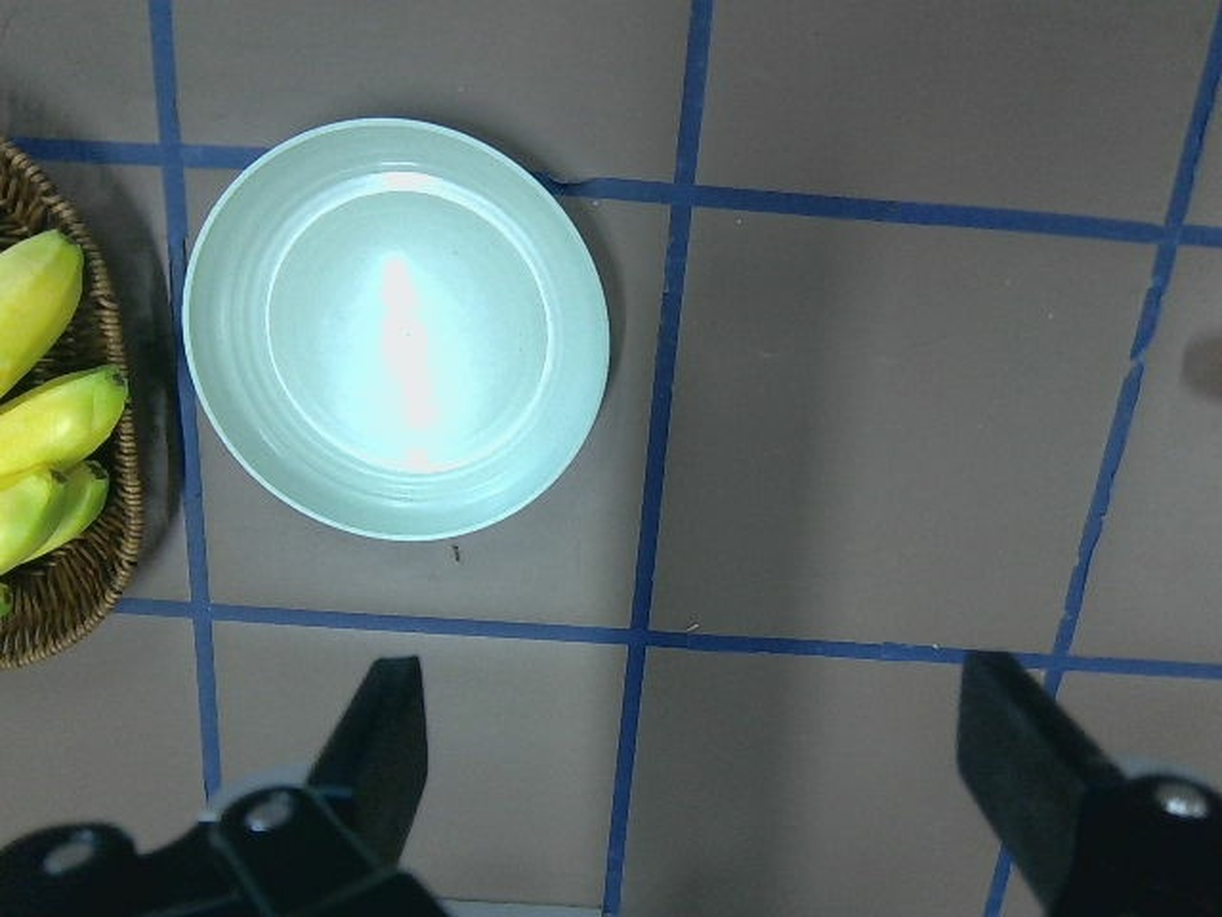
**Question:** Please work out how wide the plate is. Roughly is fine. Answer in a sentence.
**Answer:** I'd estimate 8 in.

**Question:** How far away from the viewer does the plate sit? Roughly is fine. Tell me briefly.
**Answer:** 17 in from the camera.

